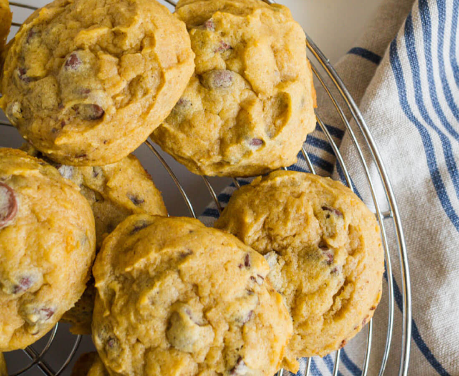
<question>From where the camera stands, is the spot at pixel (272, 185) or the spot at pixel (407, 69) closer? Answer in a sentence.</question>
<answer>The spot at pixel (272, 185) sits closer.</answer>
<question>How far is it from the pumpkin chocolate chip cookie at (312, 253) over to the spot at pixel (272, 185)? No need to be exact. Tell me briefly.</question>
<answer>approx 30 millimeters</answer>
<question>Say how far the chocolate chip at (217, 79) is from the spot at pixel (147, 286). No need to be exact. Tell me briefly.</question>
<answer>approx 77 millimeters</answer>
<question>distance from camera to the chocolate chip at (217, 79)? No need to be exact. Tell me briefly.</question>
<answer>Roughly 240 millimeters.</answer>
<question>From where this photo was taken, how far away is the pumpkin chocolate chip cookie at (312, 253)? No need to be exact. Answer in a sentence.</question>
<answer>It's about 243 millimeters away.</answer>
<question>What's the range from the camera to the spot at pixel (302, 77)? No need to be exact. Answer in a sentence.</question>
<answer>I'd say 251 millimeters.</answer>
